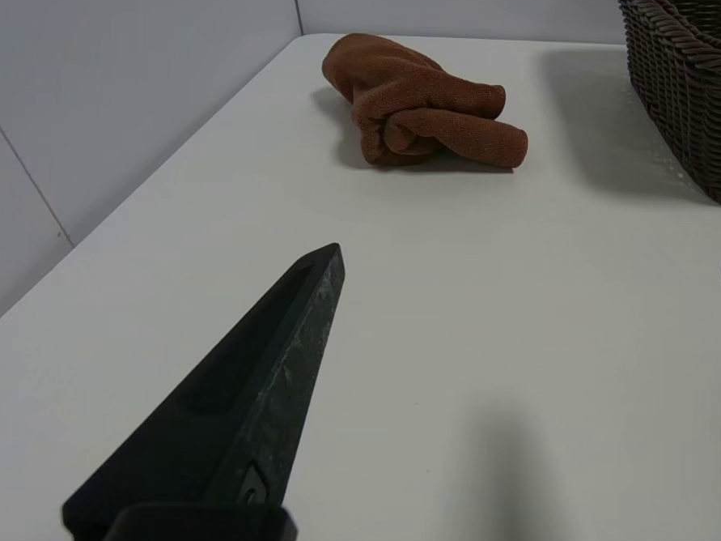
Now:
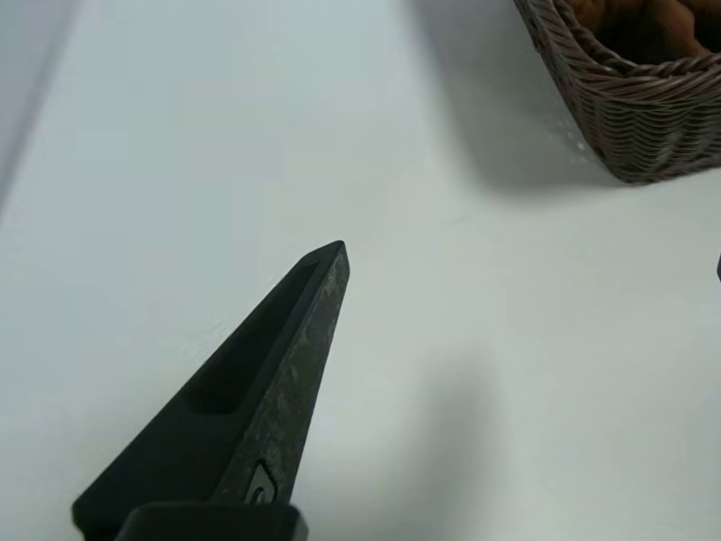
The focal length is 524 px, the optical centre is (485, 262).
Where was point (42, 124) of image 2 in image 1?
[237, 94]
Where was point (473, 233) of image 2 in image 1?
[573, 212]
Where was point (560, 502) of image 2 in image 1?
[627, 417]
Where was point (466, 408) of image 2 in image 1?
[544, 326]
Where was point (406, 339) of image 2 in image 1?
[497, 268]
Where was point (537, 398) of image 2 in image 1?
[615, 333]
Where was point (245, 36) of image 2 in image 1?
hidden
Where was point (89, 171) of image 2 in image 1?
[261, 122]
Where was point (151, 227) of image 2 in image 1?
[298, 160]
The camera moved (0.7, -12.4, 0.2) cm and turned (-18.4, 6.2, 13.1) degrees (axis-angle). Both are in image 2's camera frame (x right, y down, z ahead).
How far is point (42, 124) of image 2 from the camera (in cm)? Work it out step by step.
Same point in image 1: (237, 94)
Lens distortion: small
Without the rotation = (237, 94) rotated by (18.4, -6.2, -13.1) degrees = (53, -52)
Shift in y = -52 - 124 = -176 px
Pixels from centre = -52 - 262 = -314 px
Depth = (focal length * move down - pixels from centre * move ahead) / shift = (524 * (-12.4) - (-314) * 0.2) / (-176) = (-6497.6 - (-62.8)) / (-176) = -6434.8 / (-176) = 36.6 cm
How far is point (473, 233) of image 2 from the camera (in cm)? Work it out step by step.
Same point in image 1: (573, 212)
Lens distortion: small
Without the rotation = (573, 212) rotated by (18.4, -6.2, -13.1) degrees = (486, 19)
Shift in y = 19 - 233 = -214 px
Pixels from centre = 19 - 262 = -243 px
Depth = (focal length * move down - pixels from centre * move ahead) / shift = (524 * (-12.4) - (-243) * 0.2) / (-214) = (-6497.6 - (-48.6)) / (-214) = -6449 / (-214) = 30.1 cm
